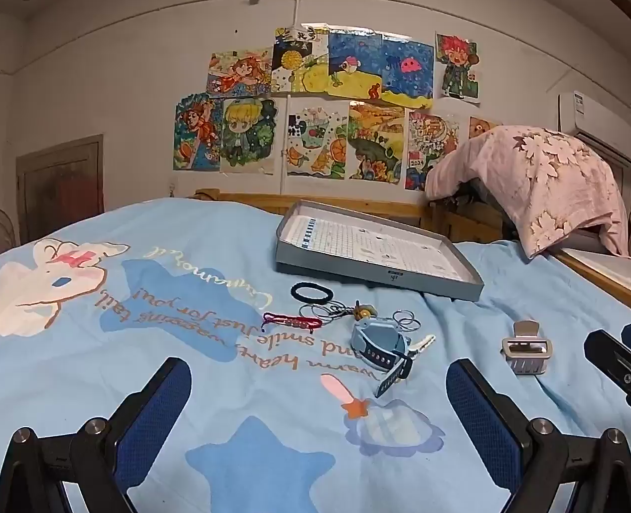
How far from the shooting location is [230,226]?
1.683 feet

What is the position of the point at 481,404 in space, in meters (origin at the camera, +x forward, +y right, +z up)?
(0.076, 0.051, -0.045)

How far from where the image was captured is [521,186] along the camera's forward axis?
2.071 ft

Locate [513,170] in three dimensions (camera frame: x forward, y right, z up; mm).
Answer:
(662, 516, 234)

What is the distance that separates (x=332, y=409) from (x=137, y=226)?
0.444 metres

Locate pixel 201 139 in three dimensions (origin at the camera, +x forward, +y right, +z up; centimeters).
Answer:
(129.8, -53.1, 55.0)

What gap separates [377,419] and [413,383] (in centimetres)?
7.3

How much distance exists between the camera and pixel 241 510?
0.117 m

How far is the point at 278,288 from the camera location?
427mm

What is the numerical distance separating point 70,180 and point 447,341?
1980mm

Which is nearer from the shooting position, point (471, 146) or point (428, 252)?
point (428, 252)

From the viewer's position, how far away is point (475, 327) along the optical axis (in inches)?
13.63

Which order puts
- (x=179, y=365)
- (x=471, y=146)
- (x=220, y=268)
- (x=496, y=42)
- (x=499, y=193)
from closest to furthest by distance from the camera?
(x=179, y=365) → (x=220, y=268) → (x=499, y=193) → (x=471, y=146) → (x=496, y=42)

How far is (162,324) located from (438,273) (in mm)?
459

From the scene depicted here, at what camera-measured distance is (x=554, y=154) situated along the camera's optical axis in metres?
0.589

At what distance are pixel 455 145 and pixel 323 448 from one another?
56.81 inches

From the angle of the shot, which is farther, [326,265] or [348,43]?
[348,43]

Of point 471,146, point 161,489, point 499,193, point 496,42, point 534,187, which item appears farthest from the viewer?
point 496,42

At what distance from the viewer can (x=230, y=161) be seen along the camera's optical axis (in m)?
1.328

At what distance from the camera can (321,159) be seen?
132.2 cm

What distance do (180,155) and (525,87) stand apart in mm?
1801

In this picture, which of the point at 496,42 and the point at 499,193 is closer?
the point at 499,193

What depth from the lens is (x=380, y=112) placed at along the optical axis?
49.42 inches
